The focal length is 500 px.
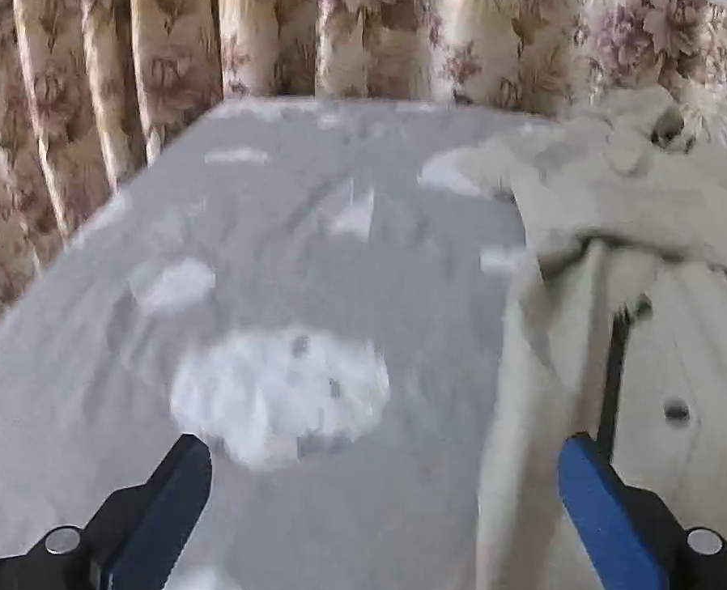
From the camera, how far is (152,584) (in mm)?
73

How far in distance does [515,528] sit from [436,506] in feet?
0.122

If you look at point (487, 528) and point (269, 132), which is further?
point (269, 132)

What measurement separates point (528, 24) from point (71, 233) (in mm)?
862

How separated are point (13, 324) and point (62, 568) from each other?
31.3 cm

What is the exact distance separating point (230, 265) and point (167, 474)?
10.75 inches

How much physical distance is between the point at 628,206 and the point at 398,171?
0.718ft

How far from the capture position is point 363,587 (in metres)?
0.179

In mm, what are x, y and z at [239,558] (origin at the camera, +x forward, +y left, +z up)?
(188, 54, -111)

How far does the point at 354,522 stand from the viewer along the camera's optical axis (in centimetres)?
20.3

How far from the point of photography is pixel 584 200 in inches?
14.44

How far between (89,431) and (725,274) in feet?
1.447

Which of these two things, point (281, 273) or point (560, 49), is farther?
point (560, 49)

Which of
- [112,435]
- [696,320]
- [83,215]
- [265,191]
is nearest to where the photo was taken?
[112,435]

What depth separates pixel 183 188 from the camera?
451mm

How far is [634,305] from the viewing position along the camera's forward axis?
296mm

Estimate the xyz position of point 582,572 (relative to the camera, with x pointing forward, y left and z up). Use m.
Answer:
(0.176, -0.093, -0.119)

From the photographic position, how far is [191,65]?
70.4 centimetres

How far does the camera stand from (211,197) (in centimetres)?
43.3

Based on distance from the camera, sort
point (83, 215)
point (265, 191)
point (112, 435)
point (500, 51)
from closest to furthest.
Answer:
point (112, 435)
point (265, 191)
point (500, 51)
point (83, 215)

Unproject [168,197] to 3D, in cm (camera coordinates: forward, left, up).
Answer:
(43.7, 18.2, 9.2)

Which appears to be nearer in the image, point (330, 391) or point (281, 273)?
point (330, 391)

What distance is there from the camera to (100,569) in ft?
0.206
